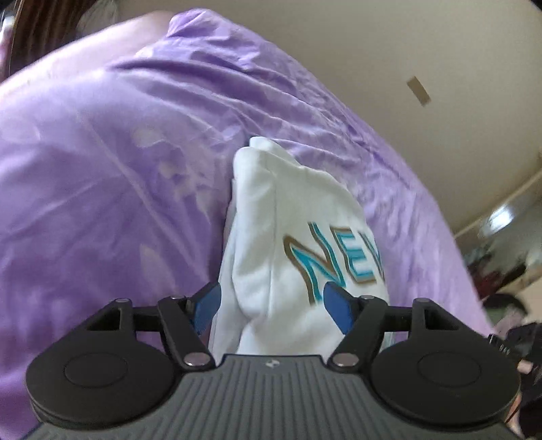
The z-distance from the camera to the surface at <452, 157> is 177 cm.
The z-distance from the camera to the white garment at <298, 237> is 24 cm.
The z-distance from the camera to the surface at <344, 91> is 148 cm.
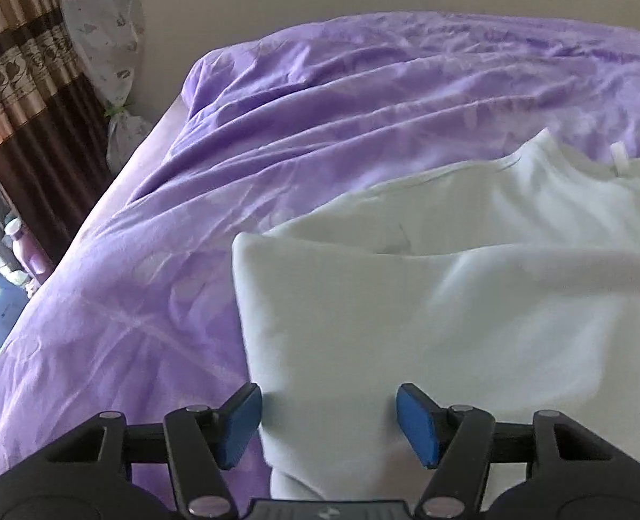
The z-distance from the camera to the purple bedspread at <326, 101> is 40 cm.
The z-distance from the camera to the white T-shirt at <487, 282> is 20 cm.
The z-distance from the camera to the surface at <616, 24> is 114 cm.
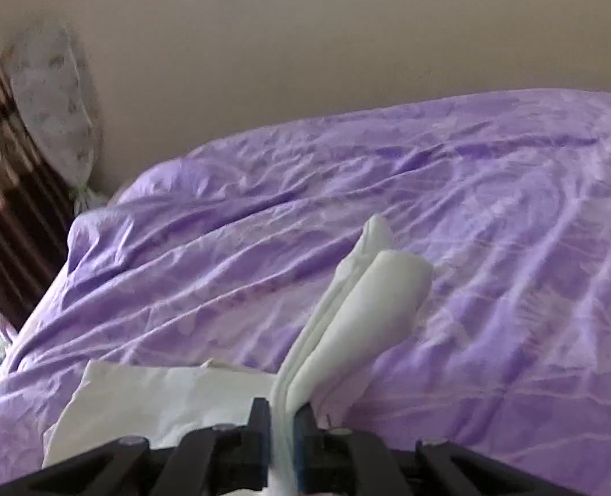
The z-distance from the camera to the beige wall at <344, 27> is 139 cm.
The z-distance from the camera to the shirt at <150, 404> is 40 cm.
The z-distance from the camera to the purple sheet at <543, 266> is 43 cm.
